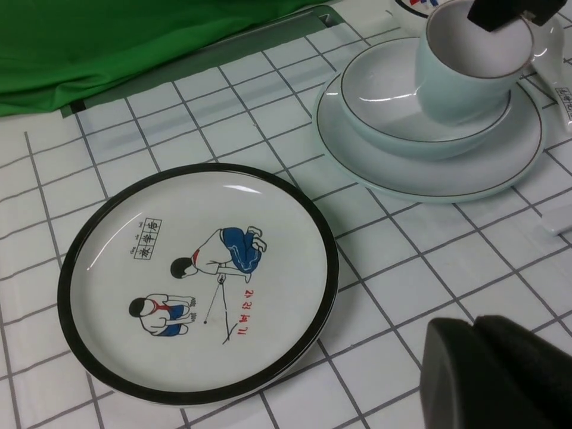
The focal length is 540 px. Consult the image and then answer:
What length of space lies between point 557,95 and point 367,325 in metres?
0.273

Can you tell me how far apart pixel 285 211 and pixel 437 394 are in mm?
293

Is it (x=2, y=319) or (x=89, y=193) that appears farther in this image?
(x=89, y=193)

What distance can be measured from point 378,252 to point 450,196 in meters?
0.067

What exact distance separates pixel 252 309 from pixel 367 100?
0.200 m

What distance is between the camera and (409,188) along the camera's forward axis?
1.350 ft

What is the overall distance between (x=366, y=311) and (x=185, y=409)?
132 mm

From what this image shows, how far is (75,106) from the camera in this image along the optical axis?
1.634ft

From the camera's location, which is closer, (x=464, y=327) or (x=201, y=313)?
(x=464, y=327)

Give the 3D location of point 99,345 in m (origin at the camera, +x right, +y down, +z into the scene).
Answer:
(-0.119, 0.083, 0.337)

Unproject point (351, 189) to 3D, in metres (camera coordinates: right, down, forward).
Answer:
(0.052, -0.020, 0.426)

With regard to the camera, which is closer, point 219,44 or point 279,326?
point 279,326

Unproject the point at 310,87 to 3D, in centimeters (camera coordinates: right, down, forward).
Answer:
(2.3, -11.8, 50.1)

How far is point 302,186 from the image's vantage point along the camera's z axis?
1.410ft

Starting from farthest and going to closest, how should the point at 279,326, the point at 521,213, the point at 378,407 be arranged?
the point at 521,213, the point at 279,326, the point at 378,407

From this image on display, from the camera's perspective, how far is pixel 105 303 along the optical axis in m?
0.362

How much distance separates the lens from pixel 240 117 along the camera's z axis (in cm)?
48.1

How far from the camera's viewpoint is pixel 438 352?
0.107 metres

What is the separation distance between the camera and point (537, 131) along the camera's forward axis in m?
0.430

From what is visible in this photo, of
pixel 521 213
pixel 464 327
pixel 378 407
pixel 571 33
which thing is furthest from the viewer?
pixel 571 33

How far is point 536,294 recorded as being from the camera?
365 mm

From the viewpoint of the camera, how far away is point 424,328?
35.2 cm

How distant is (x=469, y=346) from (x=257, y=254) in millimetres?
287
